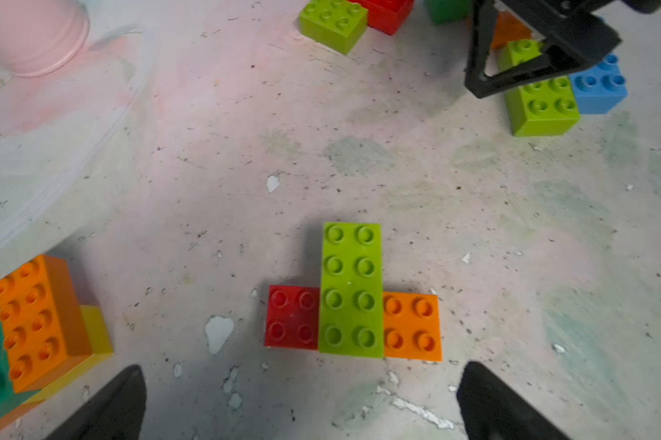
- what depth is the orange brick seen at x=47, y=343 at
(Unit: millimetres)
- 173mm
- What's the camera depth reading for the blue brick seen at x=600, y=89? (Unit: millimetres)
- 207mm
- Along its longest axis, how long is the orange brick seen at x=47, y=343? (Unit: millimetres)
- 64mm
